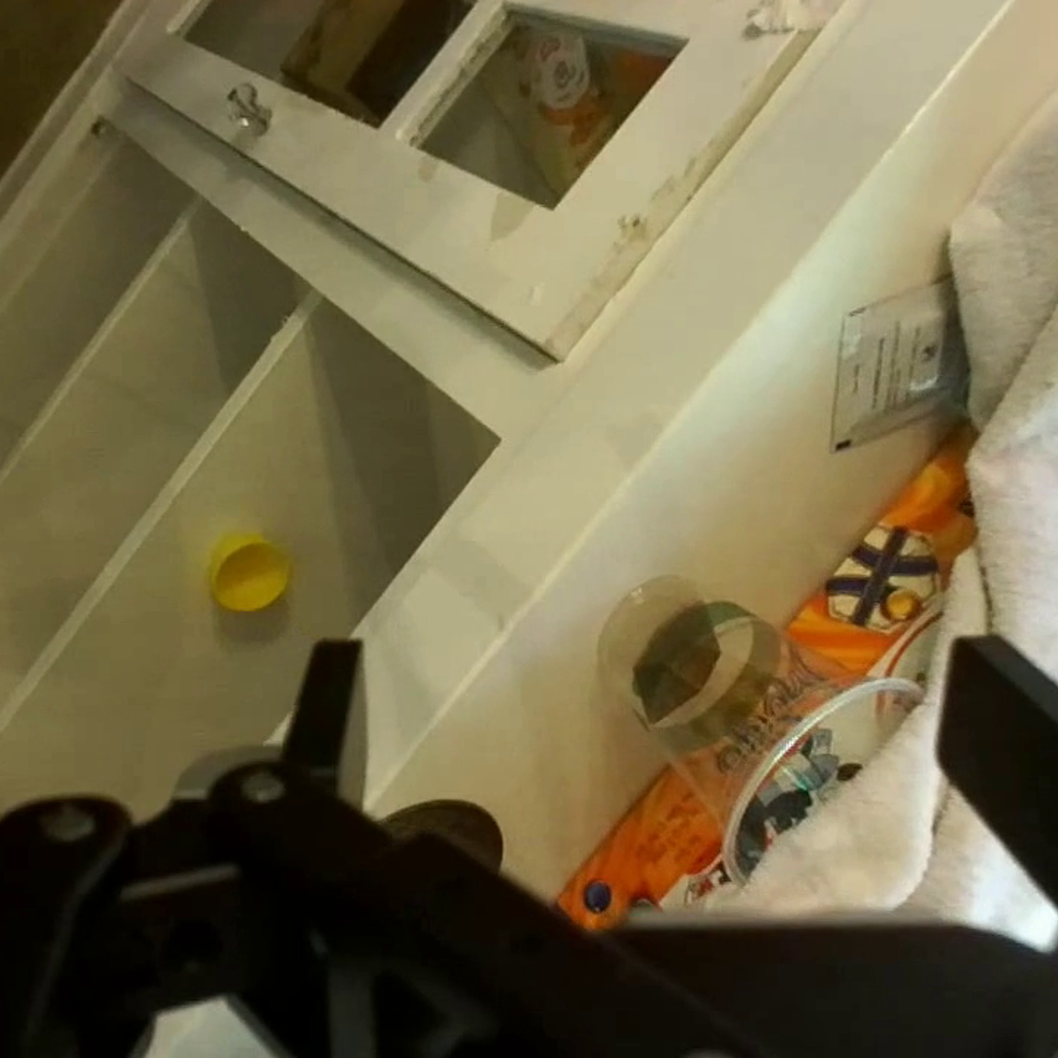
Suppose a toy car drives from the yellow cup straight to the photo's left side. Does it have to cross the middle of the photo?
no
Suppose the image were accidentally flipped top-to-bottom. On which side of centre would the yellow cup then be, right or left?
left
